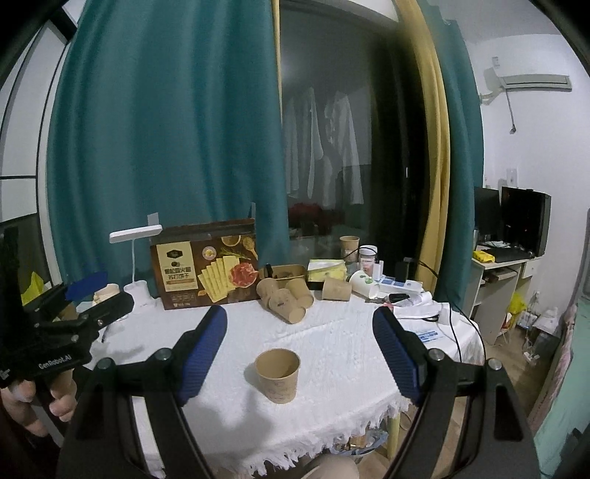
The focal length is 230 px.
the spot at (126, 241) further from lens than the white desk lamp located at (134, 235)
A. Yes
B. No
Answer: A. Yes
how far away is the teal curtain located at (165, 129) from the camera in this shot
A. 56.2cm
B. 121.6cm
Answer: A. 56.2cm
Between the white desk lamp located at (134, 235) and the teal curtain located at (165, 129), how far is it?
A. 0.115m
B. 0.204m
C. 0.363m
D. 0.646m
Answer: C. 0.363m
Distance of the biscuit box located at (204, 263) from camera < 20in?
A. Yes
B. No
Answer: B. No
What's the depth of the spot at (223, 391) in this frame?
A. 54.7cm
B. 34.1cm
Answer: B. 34.1cm
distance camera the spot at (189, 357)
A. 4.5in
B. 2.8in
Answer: B. 2.8in
